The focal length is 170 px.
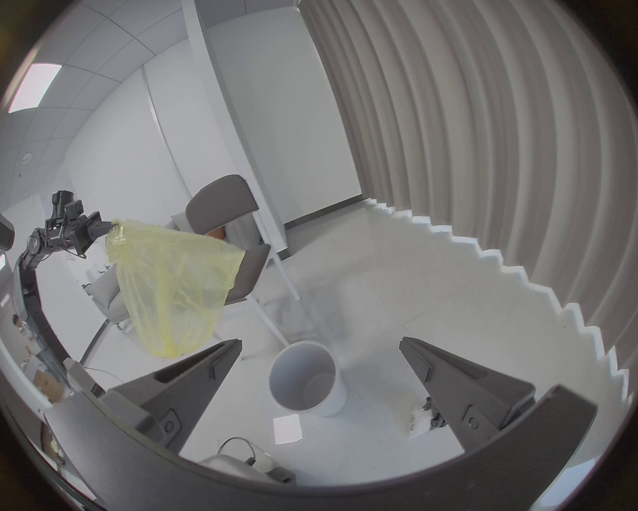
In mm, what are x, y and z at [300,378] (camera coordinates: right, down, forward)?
(-71, 481, 584)

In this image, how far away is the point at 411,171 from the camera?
1.19m

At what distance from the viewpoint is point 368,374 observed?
0.57 m

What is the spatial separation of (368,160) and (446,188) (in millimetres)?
987

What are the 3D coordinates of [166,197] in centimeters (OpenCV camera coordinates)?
(-191.2, -72.7, 166.1)

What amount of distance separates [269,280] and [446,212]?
1.47m

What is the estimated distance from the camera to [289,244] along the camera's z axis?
182.5 centimetres

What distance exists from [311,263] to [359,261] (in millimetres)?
387

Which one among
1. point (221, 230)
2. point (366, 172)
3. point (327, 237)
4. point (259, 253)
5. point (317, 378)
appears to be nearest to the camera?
point (317, 378)

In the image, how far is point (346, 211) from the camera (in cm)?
213.2

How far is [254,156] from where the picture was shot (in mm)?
1709

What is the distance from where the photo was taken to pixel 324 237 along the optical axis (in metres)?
1.69

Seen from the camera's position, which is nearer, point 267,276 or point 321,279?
point 321,279

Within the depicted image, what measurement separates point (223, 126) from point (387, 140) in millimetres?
1322

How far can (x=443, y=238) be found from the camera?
1.08 metres

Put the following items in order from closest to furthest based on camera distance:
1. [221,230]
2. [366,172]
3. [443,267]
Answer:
1. [443,267]
2. [221,230]
3. [366,172]

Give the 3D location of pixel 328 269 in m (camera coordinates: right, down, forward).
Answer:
(0.070, 0.101, 1.231)

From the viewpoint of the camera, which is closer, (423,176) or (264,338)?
(264,338)

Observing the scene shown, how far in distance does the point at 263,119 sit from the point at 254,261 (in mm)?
1842

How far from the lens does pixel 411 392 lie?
1.501 feet

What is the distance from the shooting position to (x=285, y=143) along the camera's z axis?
1769 millimetres

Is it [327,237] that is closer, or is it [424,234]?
[424,234]

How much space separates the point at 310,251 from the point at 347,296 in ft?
2.25
